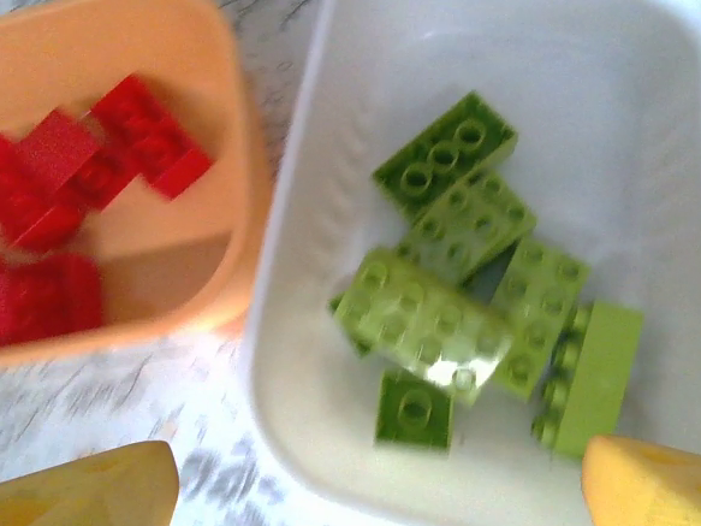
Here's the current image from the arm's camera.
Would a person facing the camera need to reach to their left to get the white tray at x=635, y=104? yes
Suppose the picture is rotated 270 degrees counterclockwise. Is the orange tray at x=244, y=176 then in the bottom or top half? top
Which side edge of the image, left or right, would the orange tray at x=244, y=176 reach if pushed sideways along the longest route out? right
